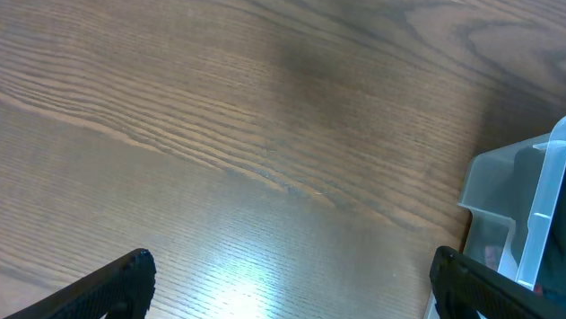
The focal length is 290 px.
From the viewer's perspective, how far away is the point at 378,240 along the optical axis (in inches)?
13.40

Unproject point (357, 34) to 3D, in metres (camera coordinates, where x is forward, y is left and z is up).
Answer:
(0.355, -0.091, 0.153)

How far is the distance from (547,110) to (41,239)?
2.060 feet

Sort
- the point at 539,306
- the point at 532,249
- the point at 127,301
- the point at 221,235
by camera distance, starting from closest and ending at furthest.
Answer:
the point at 539,306
the point at 127,301
the point at 532,249
the point at 221,235

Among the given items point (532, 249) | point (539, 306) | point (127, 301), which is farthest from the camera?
point (532, 249)

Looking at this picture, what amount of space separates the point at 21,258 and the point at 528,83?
646 millimetres

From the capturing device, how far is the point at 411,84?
35.1 cm

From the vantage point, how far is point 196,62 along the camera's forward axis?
0.355m

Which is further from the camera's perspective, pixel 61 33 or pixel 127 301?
pixel 61 33

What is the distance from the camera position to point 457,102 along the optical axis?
1.145 feet

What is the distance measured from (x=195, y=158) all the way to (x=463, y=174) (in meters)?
0.321

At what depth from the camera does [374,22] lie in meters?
0.356

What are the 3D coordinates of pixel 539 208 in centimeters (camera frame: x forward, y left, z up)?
(20.9, -18.8, -3.6)

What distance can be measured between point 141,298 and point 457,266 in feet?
0.305

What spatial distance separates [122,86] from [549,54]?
525 millimetres

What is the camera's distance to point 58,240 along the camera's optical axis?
1.131 feet

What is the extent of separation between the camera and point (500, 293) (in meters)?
0.064

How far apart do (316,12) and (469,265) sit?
0.351 meters

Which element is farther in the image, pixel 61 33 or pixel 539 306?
pixel 61 33

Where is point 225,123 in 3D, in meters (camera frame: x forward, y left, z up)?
(0.350, 0.069, 0.043)

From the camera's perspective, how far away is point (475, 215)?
13.27 inches

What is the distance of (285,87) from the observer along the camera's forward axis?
35.2cm
